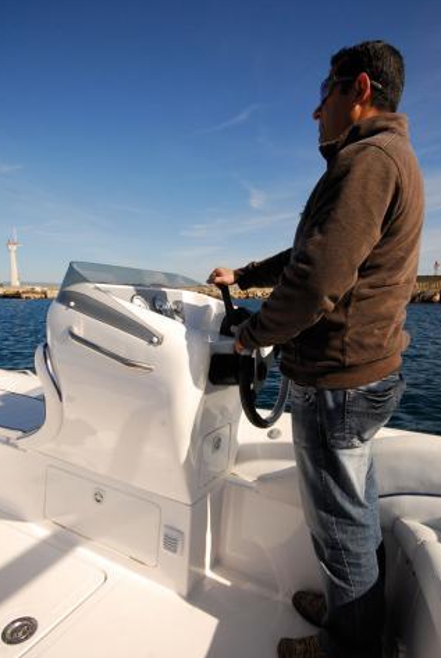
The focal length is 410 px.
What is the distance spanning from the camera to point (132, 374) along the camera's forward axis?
1.52m

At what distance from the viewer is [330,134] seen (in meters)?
1.26

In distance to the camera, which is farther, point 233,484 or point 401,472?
point 233,484

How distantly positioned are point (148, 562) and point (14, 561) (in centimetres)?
65

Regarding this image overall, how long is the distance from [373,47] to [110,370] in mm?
1315

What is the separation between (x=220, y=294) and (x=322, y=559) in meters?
1.04

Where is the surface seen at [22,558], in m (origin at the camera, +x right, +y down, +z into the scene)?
(-0.92, 1.07, 1.90)

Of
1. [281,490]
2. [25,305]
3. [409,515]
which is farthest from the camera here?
[25,305]

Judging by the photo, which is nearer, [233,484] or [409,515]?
[409,515]

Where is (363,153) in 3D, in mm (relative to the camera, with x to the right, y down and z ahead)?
(351, -426, 1016)

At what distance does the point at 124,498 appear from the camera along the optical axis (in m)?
1.76

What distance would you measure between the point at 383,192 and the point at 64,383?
1372mm

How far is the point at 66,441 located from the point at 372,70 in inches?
70.0

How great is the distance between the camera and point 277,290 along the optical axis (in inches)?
43.6

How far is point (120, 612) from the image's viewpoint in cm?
163

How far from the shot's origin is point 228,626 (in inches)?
61.9

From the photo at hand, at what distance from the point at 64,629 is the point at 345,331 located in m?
1.55

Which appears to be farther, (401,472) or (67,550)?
(67,550)

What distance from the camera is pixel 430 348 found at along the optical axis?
15928mm

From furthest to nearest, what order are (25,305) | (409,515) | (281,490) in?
(25,305)
(281,490)
(409,515)

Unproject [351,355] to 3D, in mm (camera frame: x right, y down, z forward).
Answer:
(367, 75, 1135)

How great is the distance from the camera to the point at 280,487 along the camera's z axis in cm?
169

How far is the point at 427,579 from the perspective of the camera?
1133 millimetres
